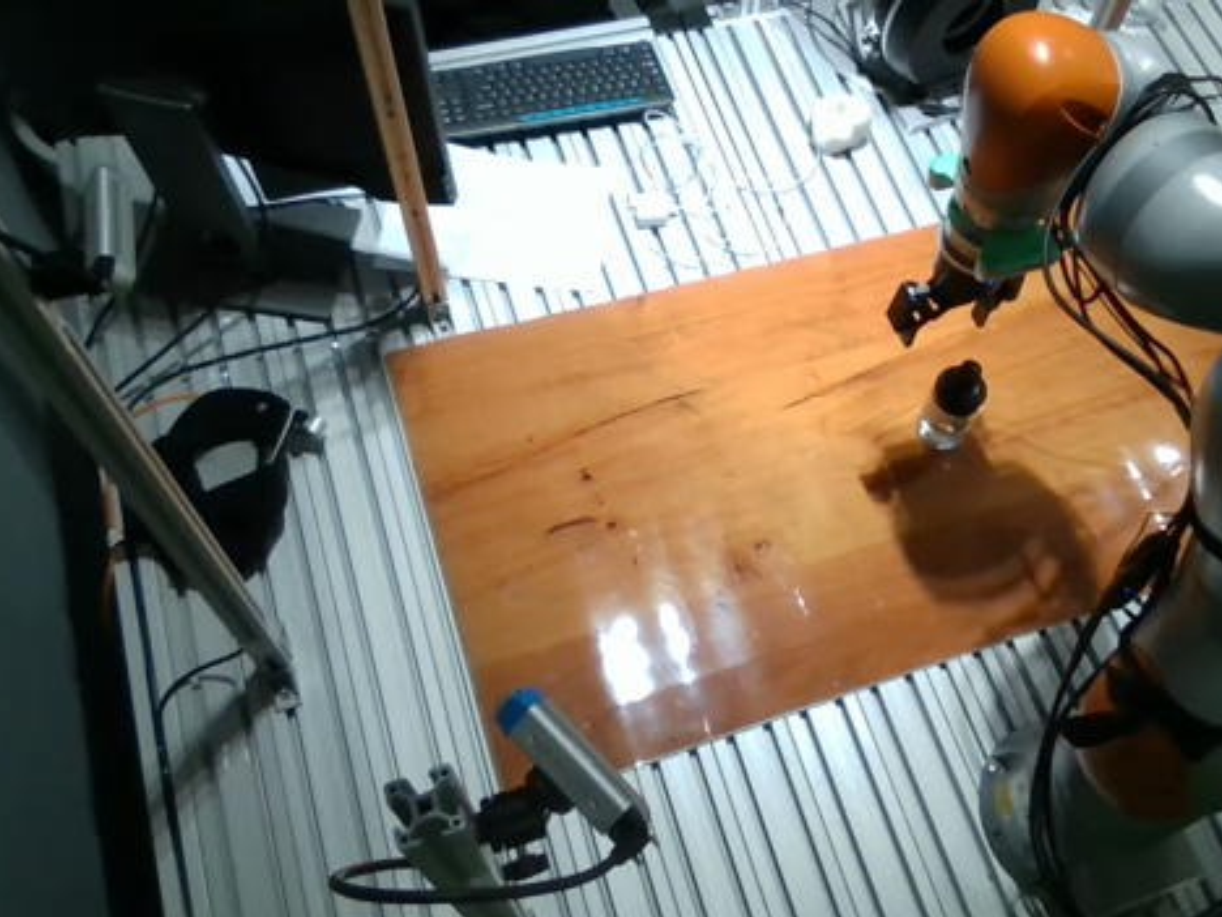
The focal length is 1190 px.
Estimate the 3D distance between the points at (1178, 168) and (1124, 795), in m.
0.490
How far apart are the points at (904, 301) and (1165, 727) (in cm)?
52.8
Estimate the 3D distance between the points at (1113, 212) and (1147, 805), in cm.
46.9
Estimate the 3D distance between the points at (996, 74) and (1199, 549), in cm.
41.4
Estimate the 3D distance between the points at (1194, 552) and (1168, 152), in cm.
29.0
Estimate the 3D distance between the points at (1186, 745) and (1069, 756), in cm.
11.0
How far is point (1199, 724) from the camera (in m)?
0.902
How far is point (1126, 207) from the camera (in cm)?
85.5
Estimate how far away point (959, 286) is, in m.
1.206
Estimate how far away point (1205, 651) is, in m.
0.882
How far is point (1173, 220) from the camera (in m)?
0.826
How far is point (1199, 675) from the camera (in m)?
0.889
